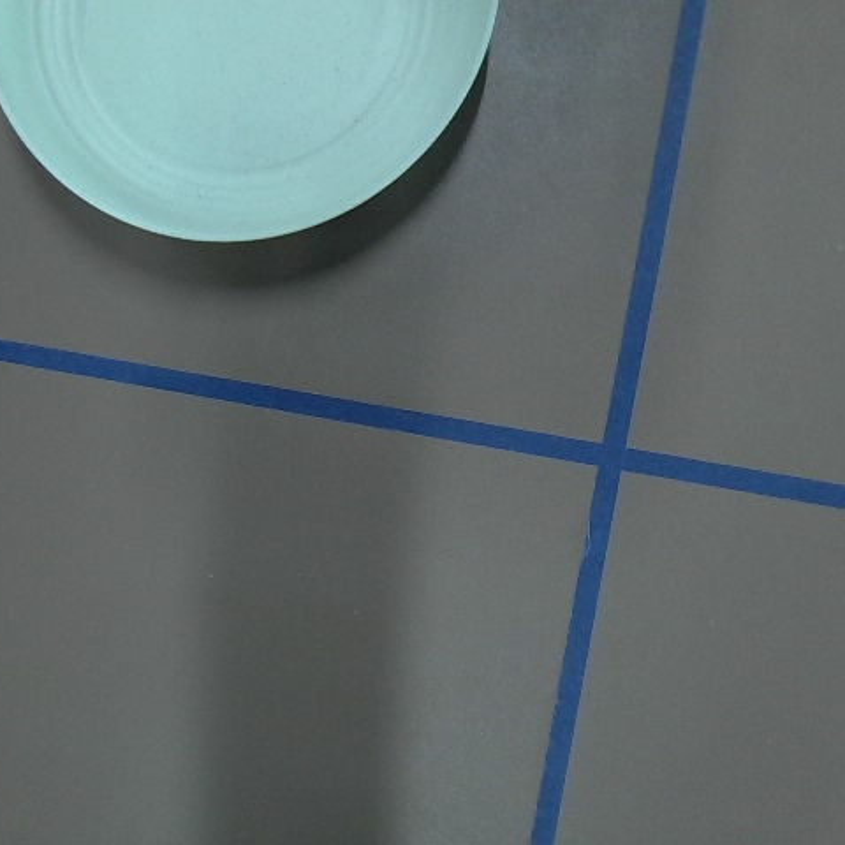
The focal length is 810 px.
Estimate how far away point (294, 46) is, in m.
0.370
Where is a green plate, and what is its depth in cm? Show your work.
Location: (201, 118)
Edge pixels: (9, 120), (448, 120)
Span in pixels = 448 - 9 = 439 px
Real span ≈ 19.3 cm
Distance = focal length · real span / span in pixels = 810 · 19.3 / 439 = 35.6 cm
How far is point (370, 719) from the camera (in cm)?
37.5
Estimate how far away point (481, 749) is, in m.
0.370
